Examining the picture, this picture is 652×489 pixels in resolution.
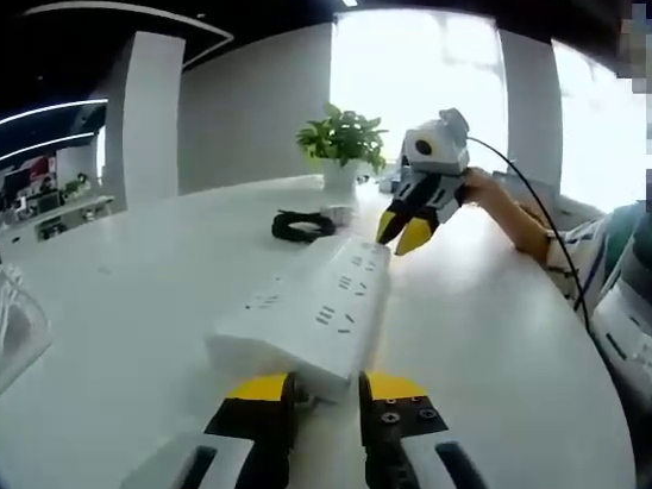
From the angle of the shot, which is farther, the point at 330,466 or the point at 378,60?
the point at 378,60

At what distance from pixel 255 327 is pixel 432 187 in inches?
11.66

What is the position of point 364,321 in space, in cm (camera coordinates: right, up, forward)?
(2.6, -5.0, 15.7)

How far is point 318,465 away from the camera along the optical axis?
8.1cm

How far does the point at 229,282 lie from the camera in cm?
24.5

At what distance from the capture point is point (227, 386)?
11.9cm

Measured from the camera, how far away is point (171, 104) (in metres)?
2.134

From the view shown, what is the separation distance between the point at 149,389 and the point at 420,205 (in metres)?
0.348

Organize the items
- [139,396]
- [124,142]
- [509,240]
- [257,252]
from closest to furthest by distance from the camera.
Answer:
[139,396]
[257,252]
[509,240]
[124,142]

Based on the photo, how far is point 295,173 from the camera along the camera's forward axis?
251.4cm

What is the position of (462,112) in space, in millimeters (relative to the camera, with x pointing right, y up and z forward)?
(1259, 1230, 1830)

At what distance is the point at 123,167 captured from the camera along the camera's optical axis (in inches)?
70.25

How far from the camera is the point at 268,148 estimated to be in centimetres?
251.7

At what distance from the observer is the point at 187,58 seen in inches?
89.70

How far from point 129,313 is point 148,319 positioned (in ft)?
0.087

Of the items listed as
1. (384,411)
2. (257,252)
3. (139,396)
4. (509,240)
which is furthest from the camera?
(509,240)

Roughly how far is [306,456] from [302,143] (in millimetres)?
1075

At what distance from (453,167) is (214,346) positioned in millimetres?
321

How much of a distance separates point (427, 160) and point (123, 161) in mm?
2689

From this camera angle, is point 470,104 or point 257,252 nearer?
point 257,252

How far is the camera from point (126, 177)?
1.846 m

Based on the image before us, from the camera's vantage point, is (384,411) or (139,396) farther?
(139,396)

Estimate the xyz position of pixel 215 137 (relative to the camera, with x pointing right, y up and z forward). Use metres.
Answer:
(-1.328, 1.320, 2.647)
